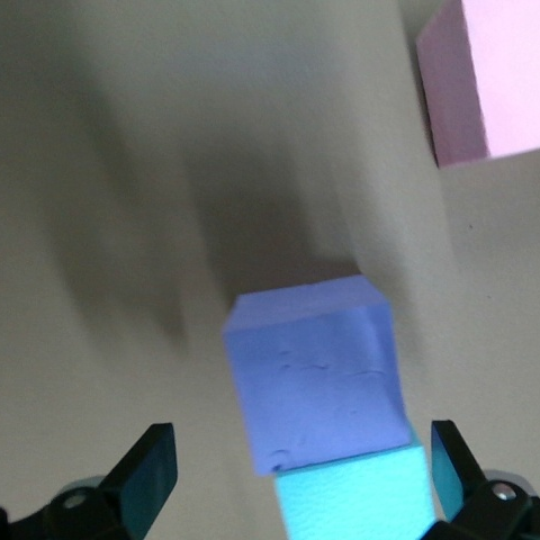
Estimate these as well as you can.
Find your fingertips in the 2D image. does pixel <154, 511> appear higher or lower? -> Lower
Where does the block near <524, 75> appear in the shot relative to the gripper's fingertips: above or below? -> Above
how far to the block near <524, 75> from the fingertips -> Approximately 148 millimeters
